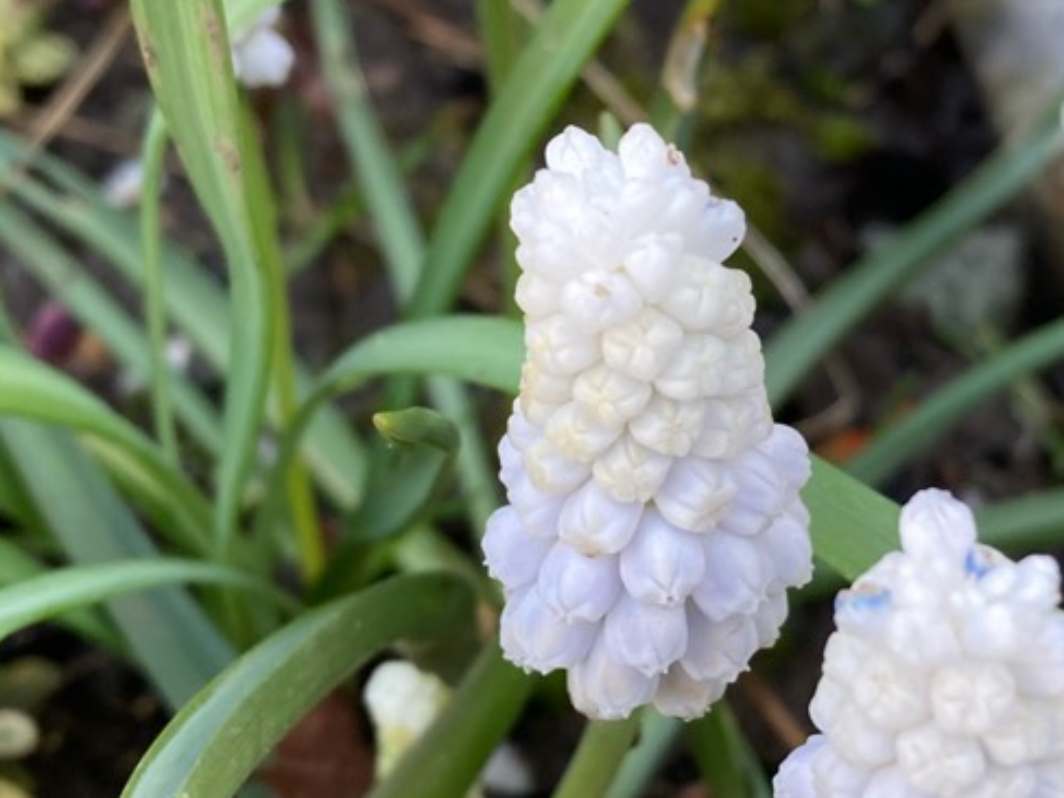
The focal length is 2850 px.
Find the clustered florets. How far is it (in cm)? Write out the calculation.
Position in the image: (641, 440)
Endpoints: (623, 138), (658, 707)
Apparent size = sqrt((658 - 623)**2 + (707 - 138)**2) = 570 px
Actual size ~ 3.7 cm
Distance = focal length * actual size / apparent size = 2850 * 3.7 / 570 = 18.5 cm
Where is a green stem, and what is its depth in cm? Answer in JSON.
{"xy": [499, 77], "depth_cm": 27.4}
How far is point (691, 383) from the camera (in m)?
0.182
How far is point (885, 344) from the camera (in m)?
0.352
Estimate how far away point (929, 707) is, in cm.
17.1
